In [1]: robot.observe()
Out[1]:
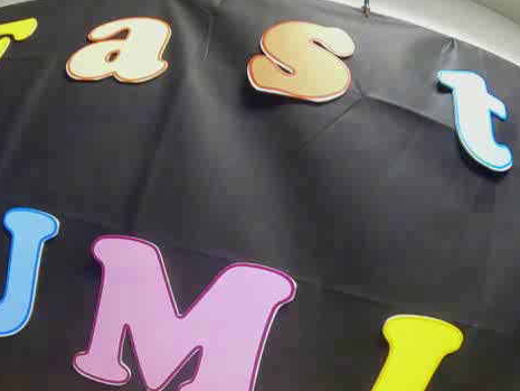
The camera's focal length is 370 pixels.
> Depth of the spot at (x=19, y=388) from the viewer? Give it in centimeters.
51.3 cm.
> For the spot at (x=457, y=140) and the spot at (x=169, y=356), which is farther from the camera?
The spot at (x=457, y=140).
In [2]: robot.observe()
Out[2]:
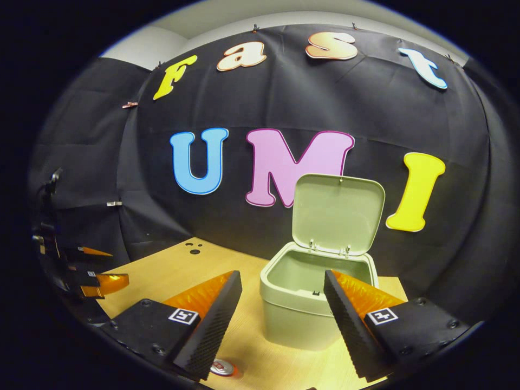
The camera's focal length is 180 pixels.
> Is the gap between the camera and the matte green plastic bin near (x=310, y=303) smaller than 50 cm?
Yes.
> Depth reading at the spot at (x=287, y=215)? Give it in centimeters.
59.7 cm.
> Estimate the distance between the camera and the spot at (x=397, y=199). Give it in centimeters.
41.5 cm.
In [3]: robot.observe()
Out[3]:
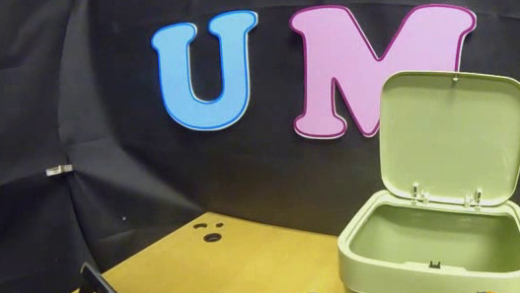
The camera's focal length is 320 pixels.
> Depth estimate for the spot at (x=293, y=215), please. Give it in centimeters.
80.1 cm.
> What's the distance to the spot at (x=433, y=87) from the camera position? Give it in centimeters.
33.2 cm.
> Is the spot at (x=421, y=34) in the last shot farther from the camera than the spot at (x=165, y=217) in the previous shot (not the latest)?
No.
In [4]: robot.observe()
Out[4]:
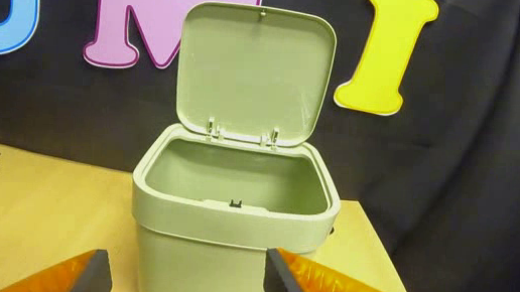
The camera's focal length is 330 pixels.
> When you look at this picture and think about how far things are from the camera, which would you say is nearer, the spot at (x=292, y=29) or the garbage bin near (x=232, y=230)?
The garbage bin near (x=232, y=230).
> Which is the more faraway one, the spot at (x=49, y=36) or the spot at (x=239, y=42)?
The spot at (x=49, y=36).
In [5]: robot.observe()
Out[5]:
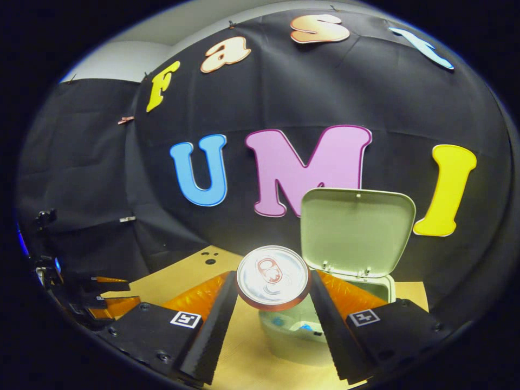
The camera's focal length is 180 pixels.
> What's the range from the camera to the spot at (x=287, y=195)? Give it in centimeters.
50.5 cm.
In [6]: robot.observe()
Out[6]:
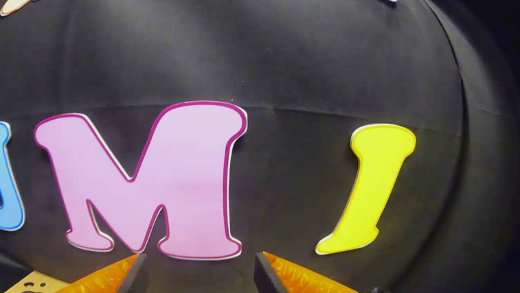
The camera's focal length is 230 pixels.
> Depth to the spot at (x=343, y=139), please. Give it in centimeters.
32.1 cm.
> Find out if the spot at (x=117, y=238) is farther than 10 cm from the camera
Yes.
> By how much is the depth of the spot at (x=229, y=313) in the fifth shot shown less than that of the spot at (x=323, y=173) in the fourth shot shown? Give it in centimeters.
26.9 cm.
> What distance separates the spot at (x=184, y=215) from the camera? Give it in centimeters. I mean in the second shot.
83.6 cm.
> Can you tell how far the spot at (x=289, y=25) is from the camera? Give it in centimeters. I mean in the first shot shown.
69.1 cm.
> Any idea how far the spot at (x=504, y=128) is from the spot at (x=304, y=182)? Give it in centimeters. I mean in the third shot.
48.9 cm.
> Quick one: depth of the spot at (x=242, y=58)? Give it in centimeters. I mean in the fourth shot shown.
38.4 cm.
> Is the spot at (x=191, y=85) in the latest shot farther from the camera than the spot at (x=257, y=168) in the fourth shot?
No.
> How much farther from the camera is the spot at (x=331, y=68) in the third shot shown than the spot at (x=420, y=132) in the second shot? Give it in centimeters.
26.5 cm.
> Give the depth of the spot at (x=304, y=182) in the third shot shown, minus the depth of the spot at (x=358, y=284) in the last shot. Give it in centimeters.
24.5 cm.
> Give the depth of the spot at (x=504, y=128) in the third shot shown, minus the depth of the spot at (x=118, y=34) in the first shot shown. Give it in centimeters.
-38.7 cm.
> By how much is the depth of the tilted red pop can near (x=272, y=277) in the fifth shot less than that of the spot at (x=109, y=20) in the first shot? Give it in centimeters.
57.4 cm.
